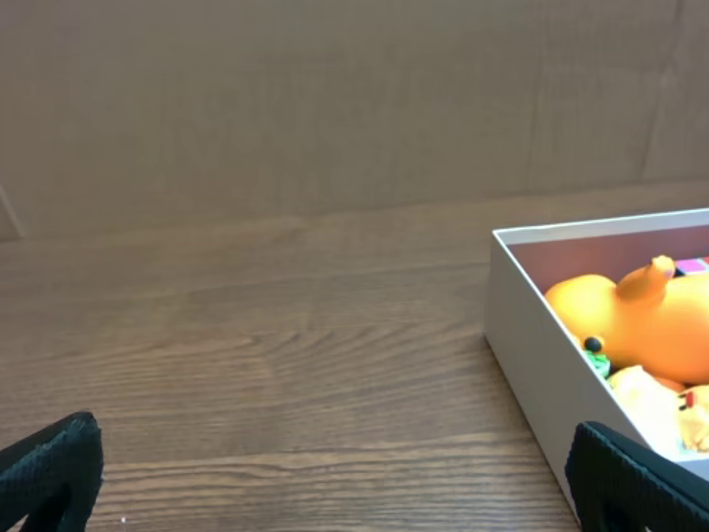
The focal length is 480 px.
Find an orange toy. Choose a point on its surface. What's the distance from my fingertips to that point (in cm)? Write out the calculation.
Where the fingertips would meet: pixel (333, 437), depth ≈ 9.5 cm
Orange toy: pixel (683, 325), depth ≈ 26.5 cm
Forward = object depth - fingertip depth = 26.5 - 9.5 = 17.0 cm
Right of the fingertips ≈ 19.3 cm
Down from the fingertips ≈ -0.1 cm
Total distance = √(forward² + right² + down²) = √(17.0² + 19.3² + (-0.1)²) = 25.7 cm
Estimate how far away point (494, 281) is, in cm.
33.6
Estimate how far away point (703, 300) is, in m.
0.260
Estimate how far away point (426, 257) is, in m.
0.489
